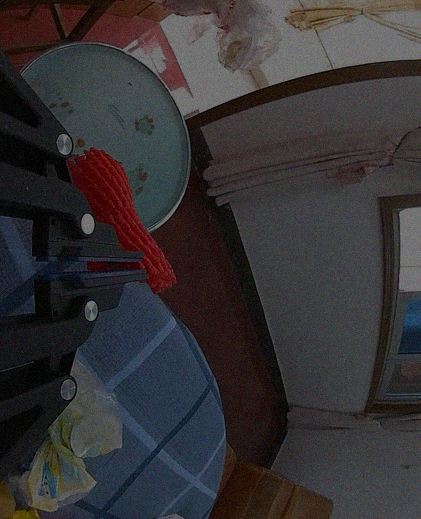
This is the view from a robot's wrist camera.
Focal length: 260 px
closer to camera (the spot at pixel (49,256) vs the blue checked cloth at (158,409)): The spot at pixel (49,256)
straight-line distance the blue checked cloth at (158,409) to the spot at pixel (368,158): 1.0 m
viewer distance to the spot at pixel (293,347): 1.7 m
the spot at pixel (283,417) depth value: 2.1 m
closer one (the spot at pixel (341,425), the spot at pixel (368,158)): The spot at pixel (368,158)
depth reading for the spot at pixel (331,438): 1.7 m
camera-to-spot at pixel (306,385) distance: 1.8 m
